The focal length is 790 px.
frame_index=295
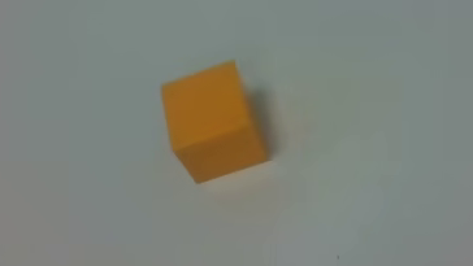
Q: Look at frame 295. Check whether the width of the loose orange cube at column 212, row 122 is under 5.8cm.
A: Yes
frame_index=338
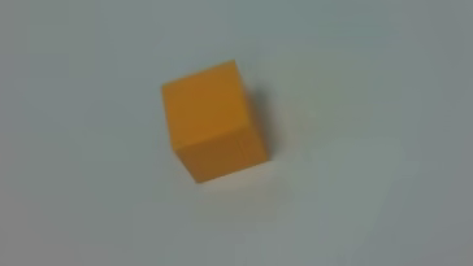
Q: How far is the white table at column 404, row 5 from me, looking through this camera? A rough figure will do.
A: Approximately 45cm
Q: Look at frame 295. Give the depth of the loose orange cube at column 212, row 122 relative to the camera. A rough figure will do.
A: Approximately 38cm
